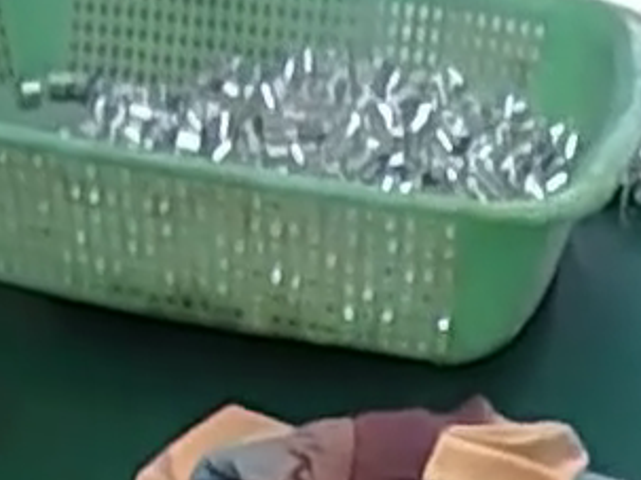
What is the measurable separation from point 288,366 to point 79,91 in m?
0.216

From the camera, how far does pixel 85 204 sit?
515mm

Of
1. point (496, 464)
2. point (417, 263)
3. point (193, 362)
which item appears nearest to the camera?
point (496, 464)

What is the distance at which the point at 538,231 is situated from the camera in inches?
18.70

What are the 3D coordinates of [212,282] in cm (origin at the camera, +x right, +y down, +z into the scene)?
(-3.6, 1.4, 52.6)

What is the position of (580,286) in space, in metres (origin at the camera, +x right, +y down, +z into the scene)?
(0.101, 0.018, 0.606)

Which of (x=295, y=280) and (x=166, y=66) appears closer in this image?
(x=295, y=280)

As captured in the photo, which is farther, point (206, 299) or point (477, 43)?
point (477, 43)

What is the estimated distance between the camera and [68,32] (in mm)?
721

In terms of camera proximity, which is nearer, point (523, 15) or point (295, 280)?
point (295, 280)

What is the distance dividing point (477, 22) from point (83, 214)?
0.735ft

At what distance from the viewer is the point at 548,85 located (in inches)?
26.48

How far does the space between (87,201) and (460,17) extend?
0.221 metres

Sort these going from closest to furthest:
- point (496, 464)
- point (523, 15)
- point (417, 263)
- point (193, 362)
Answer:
point (496, 464)
point (417, 263)
point (193, 362)
point (523, 15)

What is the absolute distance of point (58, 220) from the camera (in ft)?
1.721

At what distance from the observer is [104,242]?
52.5 centimetres

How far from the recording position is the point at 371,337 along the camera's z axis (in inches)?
20.41

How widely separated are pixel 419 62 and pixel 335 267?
0.205 metres

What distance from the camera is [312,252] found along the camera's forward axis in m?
0.508

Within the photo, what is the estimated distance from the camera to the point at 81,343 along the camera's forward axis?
56.7 cm

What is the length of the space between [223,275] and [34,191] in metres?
0.068

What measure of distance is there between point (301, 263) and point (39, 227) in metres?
0.092

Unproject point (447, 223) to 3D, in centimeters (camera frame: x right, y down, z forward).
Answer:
(3.8, -0.5, 47.5)
